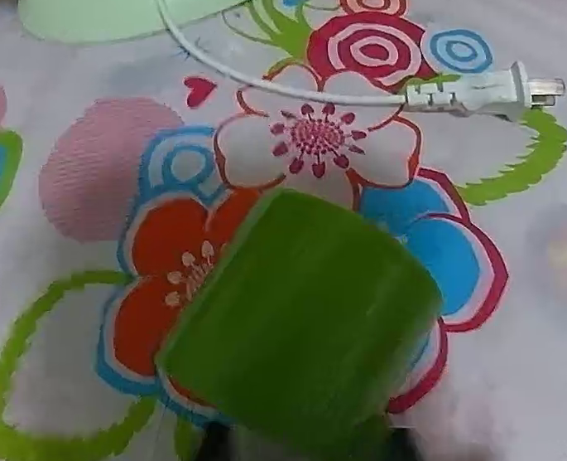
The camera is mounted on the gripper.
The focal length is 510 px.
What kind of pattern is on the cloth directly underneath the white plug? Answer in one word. Floral
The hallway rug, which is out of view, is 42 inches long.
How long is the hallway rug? The hallway rug is 42 inches long.
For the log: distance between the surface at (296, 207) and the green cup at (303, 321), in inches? 1 inch.
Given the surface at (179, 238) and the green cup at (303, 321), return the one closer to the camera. The green cup at (303, 321).
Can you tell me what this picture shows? A green, rounded, cup-like object is held just above or resting on a white cloth with colourful flowers, with a white power plug and cord and the edge of a pale green object behind it.
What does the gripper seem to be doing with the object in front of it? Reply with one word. Grasping
